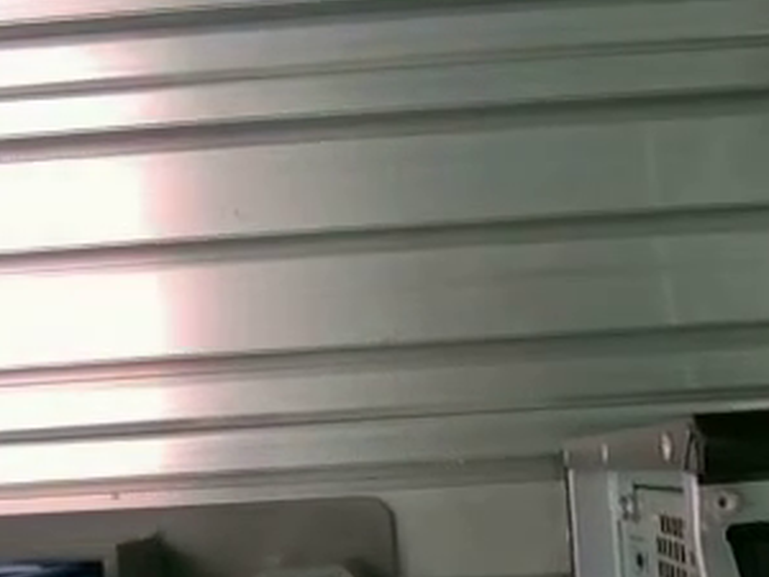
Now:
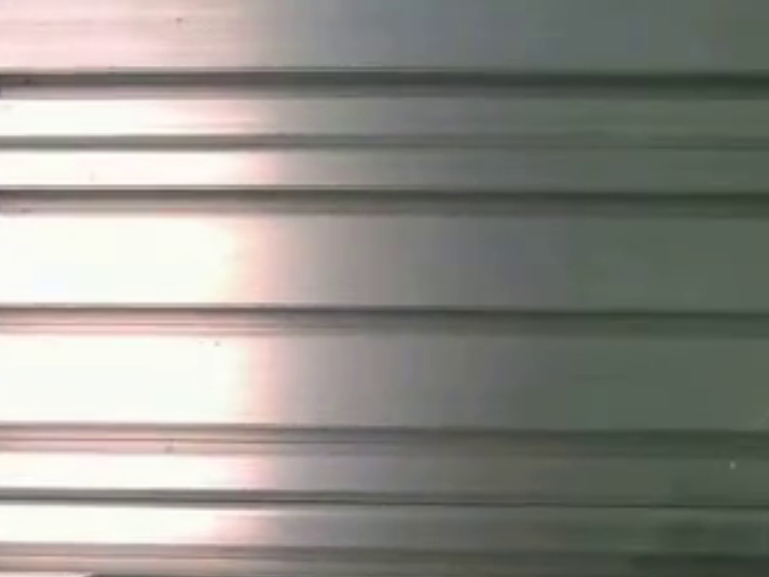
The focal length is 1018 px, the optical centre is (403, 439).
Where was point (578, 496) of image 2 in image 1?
[232, 417]
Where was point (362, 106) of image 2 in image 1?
[4, 57]
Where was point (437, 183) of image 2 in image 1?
[79, 125]
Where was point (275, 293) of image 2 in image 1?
out of view
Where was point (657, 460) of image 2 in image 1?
[306, 377]
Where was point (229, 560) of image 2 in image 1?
out of view
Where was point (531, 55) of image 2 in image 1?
out of view
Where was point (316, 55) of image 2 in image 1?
out of view
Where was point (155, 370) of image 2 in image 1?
out of view
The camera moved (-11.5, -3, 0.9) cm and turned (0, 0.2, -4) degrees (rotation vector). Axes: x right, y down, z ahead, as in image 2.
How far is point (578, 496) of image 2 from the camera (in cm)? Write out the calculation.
Match in image 1: (232, 417)
Lens distortion: small
With the camera's turn undone = (232, 417) rotated by (0, -0.2, 4) degrees = (230, 405)
Disparity in x = 230 − 578 = -348 px
Pixels from centre = 230 − 403 = -173 px
Depth = (focal length × move right − pixels from centre × move ahead) / disparity = (1018 × (-11.5) − (-173) × 0.9) / (-348) = (-11707 − (-155.7)) / (-348) = -11551.3 / (-348) = 33.2 cm
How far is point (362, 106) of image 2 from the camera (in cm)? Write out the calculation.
Match in image 1: (4, 57)
Lens distortion: small
With the camera's turn undone = (4, 57) rotated by (0, -0.2, 4) degrees = (28, 29)
Disparity in x = 28 − 362 = -334 px
Pixels from centre = 28 − 403 = -375 px
Depth = (focal length × move right − pixels from centre × move ahead) / disparity = (1018 × (-11.5) − (-375) × 0.9) / (-334) = (-11707 − (-337.5)) / (-334) = -11369.5 / (-334) = 34.0 cm
